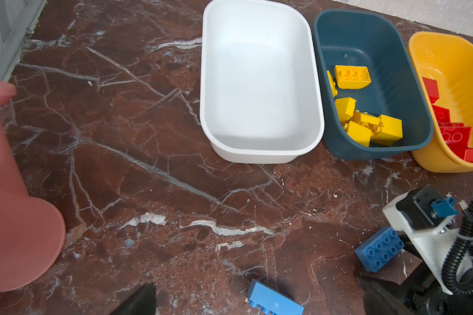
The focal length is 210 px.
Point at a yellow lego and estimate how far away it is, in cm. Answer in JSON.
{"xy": [353, 78], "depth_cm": 37.5}
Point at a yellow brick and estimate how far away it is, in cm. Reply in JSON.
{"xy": [388, 134], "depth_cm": 34.1}
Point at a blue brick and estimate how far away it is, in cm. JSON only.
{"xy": [286, 311], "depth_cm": 24.3}
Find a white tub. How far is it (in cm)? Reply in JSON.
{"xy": [261, 110], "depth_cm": 34.6}
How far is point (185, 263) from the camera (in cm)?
26.6
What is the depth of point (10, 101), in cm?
28.4
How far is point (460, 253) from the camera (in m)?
0.184
